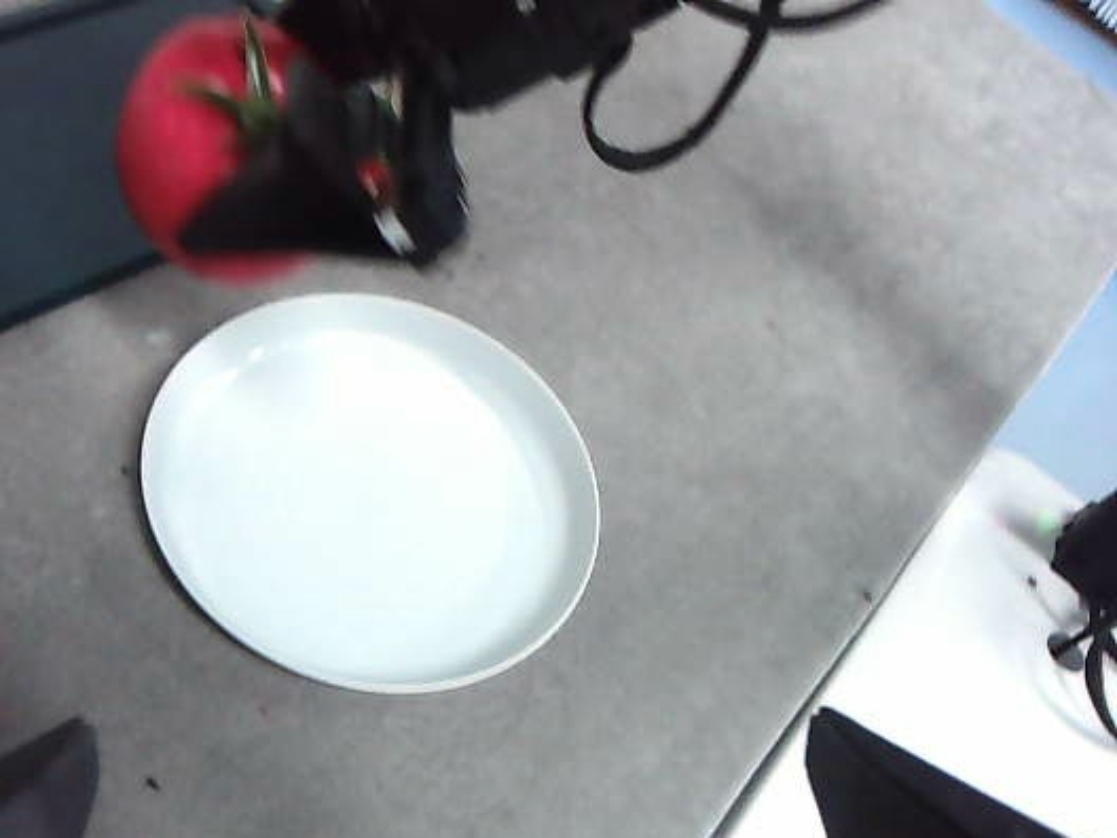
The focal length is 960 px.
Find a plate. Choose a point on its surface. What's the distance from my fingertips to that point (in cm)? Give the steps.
Where the fingertips would meet: at (463, 739), depth ~ 12.3 cm
Plate: at (371, 496), depth ~ 40.0 cm
Ahead = object depth - fingertip depth = 40.0 - 12.3 = 27.7 cm
Right of the fingertips ~ -3.6 cm
Down from the fingertips ~ -3.5 cm
Total distance = sqrt(ahead**2 + right**2 + down**2) = sqrt(27.7**2 + (-3.6)**2 + (-3.5)**2) = 28.2 cm
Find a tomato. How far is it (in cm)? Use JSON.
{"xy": [193, 115], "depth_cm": 33.4}
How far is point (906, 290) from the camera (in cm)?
58.9
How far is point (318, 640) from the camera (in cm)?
36.0
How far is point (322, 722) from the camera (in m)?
0.348
